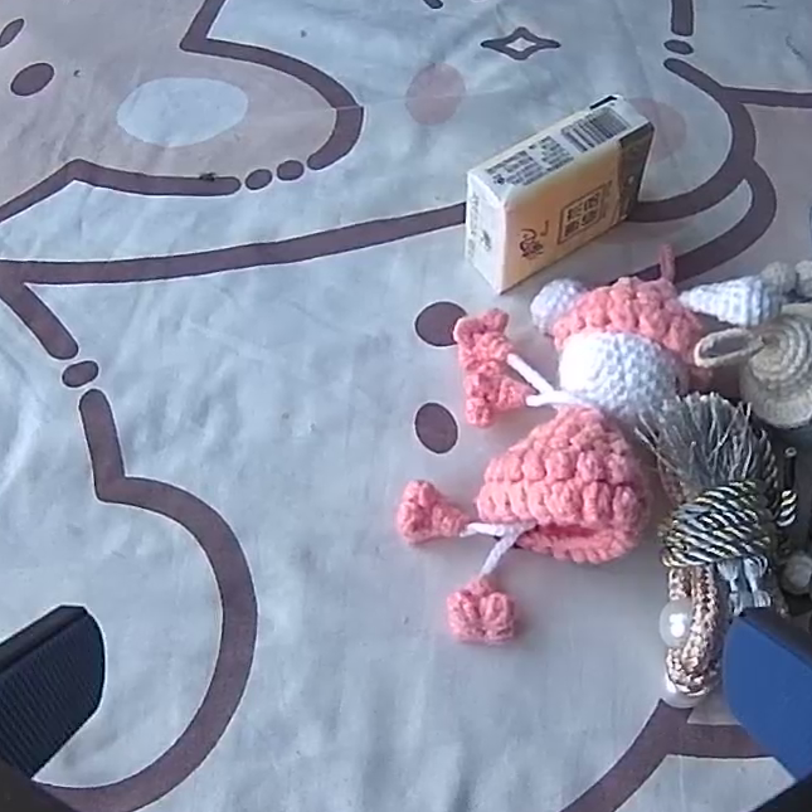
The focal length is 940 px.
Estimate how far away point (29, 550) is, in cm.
32.0
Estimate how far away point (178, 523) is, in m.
0.32
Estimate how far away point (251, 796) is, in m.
0.28
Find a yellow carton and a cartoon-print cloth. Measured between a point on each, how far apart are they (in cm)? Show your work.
Yellow carton: pixel (544, 198), depth ≈ 32.7 cm
Cartoon-print cloth: pixel (152, 379), depth ≈ 35.1 cm
Difference in the image plane ≈ 16.0 cm
Depth difference = 35.1 - 32.7 = 2.4 cm
Distance = sqrt(difference in the image plane^2 + depth difference^2) = sqrt(16.0^2 + 2.4^2) = 16.2 cm
